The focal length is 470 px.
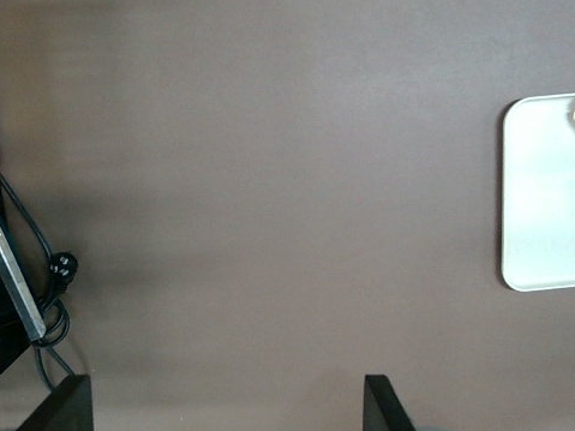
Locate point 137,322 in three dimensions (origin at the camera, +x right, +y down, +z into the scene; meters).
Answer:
(-0.206, 0.146, 0.631)

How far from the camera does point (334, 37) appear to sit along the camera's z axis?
1.863 ft

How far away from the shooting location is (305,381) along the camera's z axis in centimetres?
66.1

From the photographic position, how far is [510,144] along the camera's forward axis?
59.8 cm

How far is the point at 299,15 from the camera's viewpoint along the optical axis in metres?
0.561

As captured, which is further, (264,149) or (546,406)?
(546,406)

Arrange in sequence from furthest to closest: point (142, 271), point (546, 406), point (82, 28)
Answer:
point (546, 406) > point (142, 271) > point (82, 28)

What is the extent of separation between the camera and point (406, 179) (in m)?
0.606

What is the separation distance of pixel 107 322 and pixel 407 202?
1.429 feet

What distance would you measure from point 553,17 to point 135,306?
2.124 ft

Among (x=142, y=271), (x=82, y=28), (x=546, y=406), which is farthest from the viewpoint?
(x=546, y=406)

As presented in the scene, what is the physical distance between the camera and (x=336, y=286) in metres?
0.633

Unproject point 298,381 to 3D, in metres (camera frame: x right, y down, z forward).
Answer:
(0.015, 0.235, 0.660)

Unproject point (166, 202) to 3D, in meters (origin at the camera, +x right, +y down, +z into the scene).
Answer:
(-0.157, -0.017, 0.600)

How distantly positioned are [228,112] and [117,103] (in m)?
0.139

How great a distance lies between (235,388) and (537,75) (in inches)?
22.62

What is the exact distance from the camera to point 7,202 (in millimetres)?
584

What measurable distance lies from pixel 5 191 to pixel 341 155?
0.430 metres

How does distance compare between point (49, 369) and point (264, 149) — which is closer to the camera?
point (264, 149)

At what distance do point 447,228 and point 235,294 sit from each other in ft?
0.971

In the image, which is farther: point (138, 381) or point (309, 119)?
point (138, 381)

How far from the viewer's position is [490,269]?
637 millimetres

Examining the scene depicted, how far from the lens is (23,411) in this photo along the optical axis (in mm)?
657
